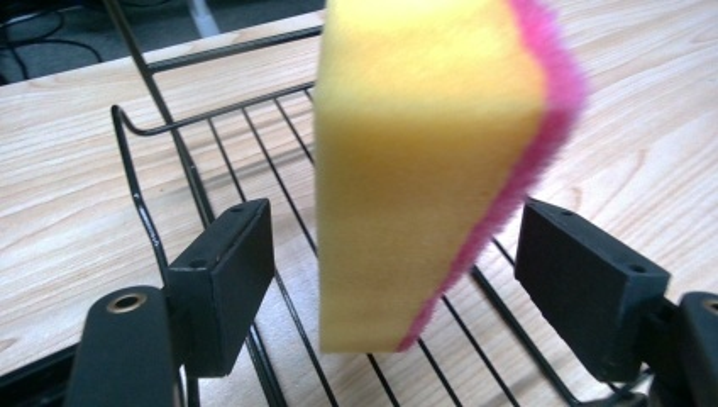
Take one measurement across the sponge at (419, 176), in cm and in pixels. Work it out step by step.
Physical size ≈ 2.8 cm
Edge pixels: (317, 176), (535, 176)
Size in pixels = 535 - 317 = 218 px
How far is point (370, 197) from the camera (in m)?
0.053
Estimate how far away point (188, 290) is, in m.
0.068
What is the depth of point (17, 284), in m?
0.165
